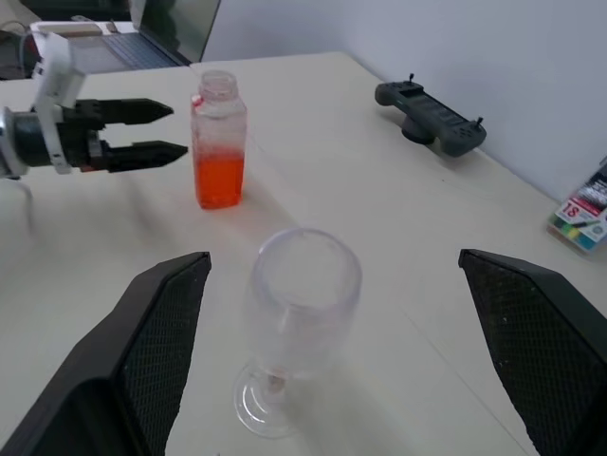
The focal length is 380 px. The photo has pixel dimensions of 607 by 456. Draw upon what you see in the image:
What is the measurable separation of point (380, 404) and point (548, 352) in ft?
0.954

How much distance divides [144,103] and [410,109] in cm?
45.7

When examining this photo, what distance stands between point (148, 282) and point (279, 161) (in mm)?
499

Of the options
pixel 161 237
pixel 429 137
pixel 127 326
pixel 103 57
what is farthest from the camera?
pixel 103 57

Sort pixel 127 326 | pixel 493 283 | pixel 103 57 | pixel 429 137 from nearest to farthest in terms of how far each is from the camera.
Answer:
pixel 127 326 < pixel 493 283 < pixel 429 137 < pixel 103 57

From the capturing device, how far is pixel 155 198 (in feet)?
1.514

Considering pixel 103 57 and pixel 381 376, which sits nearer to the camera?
pixel 381 376

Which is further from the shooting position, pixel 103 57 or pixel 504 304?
pixel 103 57

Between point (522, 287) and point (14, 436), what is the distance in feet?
0.298

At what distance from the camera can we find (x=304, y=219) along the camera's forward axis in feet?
1.570

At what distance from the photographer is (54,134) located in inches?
13.24

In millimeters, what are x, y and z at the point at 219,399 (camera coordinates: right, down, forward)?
(-66, 141, 306)

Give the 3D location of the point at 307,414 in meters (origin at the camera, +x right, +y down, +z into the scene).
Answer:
(0.006, 0.155, 0.309)

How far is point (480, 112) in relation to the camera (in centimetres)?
69.0

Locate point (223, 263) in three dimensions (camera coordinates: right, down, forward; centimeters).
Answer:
(-8.4, 3.8, 40.7)

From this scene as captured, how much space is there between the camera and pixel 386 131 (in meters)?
0.690

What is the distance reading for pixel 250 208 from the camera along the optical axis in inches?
18.78

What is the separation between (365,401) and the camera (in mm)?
326

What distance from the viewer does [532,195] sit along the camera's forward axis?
0.628 m

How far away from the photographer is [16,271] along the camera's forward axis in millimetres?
357

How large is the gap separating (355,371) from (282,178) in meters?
0.288

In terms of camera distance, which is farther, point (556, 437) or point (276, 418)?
point (276, 418)

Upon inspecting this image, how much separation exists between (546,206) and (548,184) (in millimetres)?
45
